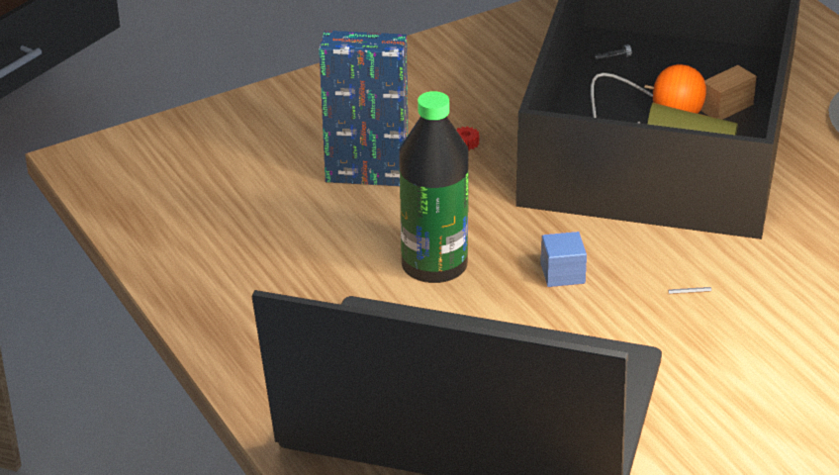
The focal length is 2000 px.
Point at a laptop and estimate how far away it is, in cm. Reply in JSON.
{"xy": [449, 389], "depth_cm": 170.5}
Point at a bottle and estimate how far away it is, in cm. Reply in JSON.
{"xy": [433, 195], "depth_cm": 195.6}
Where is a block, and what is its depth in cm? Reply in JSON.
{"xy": [729, 92], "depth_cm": 223.1}
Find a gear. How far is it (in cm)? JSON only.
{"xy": [469, 137], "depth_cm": 220.7}
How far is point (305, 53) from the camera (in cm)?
371.9
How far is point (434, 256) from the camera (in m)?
2.003
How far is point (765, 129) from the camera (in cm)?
223.1
